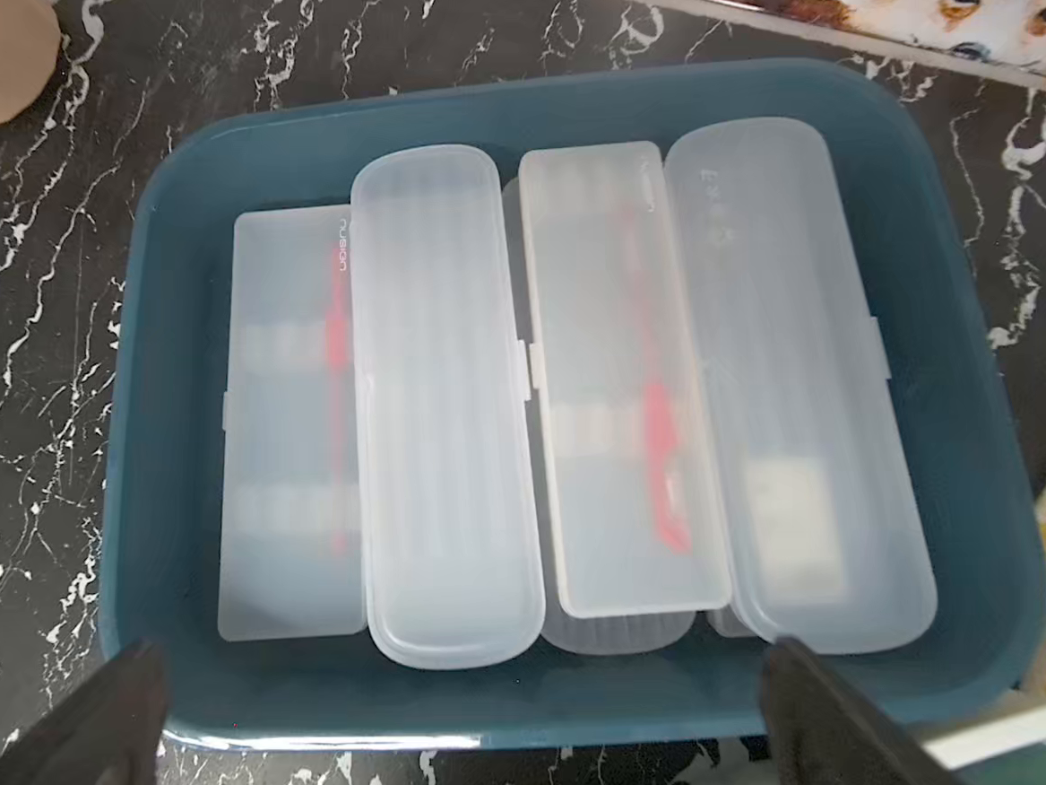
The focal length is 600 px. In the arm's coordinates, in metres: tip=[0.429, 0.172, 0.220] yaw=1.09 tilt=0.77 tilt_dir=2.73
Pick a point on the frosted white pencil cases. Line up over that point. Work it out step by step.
Frosted white pencil cases: pixel (448, 416)
Spot straight below the gripper: (493, 585)
Offset right in the image: about -0.020 m
Offset up in the image: about 0.065 m
Image right, in the arm's axes = (cos(yaw), sin(yaw)) = (cos(1.09), sin(1.09)) = (0.462, 0.887)
Image up, in the arm's axes = (-sin(yaw), cos(yaw)) = (-0.887, 0.462)
Move = offset right * image right + offset up * image up = -0.020 * (0.462, 0.887) + 0.065 * (-0.887, 0.462) = (-0.067, 0.012) m
Target = tip + move = (0.429, 0.172) + (-0.067, 0.012) = (0.362, 0.184) m
Distance to move = sqrt((-0.067)^2 + 0.012^2) = 0.068 m
Lined up to begin with (within 0.02 m)? 0.068 >= 0.02, so no
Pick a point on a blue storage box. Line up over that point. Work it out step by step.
Blue storage box: pixel (151, 340)
Spot straight below the gripper: (493, 585)
Offset right in the image: about -0.151 m
Offset up in the image: about 0.094 m
Image right, in the arm's axes = (cos(yaw), sin(yaw)) = (cos(1.09), sin(1.09)) = (0.462, 0.887)
Image up, in the arm's axes = (-sin(yaw), cos(yaw)) = (-0.887, 0.462)
Move = offset right * image right + offset up * image up = -0.151 * (0.462, 0.887) + 0.094 * (-0.887, 0.462) = (-0.153, -0.091) m
Target = tip + move = (0.429, 0.172) + (-0.153, -0.091) = (0.276, 0.081) m
Distance to move = sqrt((-0.153)^2 + (-0.091)^2) = 0.178 m
Lined up to begin with (within 0.02 m)? 0.178 >= 0.02, so no
